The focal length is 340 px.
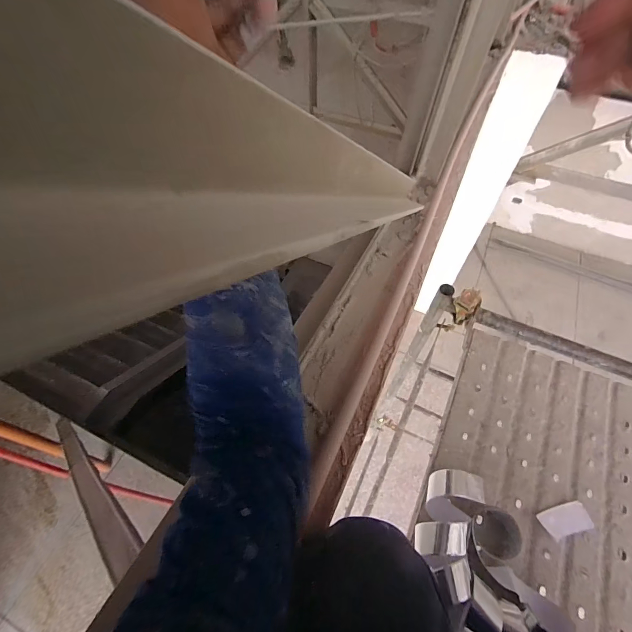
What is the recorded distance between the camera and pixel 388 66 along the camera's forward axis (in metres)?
1.97

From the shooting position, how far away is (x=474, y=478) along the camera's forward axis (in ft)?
2.13

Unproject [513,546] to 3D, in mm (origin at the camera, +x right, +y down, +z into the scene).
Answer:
(349, 408, 599)

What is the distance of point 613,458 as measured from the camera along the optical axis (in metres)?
0.71

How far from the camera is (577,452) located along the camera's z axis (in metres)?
0.72

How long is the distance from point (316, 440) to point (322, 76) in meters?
2.38

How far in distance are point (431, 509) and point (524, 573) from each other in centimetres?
19.4

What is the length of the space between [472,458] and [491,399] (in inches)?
5.92

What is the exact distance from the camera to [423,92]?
2.429 ft

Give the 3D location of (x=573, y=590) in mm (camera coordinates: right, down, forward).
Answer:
(454, 485, 598)

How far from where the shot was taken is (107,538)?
910 mm

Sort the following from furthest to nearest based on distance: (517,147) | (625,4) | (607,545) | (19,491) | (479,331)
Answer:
(19,491)
(517,147)
(479,331)
(607,545)
(625,4)

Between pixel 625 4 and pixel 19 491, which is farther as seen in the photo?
pixel 19 491

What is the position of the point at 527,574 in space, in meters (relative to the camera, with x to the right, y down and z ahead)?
(0.382, 0.467, 0.611)

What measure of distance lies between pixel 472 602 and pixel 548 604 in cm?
13.7

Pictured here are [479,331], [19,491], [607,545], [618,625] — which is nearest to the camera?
[618,625]

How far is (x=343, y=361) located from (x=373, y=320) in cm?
10.9

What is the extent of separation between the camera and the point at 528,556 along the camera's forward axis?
623mm

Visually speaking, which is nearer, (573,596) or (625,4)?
(625,4)

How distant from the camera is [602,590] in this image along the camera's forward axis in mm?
597

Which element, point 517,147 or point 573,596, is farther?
point 517,147

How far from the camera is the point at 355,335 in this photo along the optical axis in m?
0.57

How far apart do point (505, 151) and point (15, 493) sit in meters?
3.35
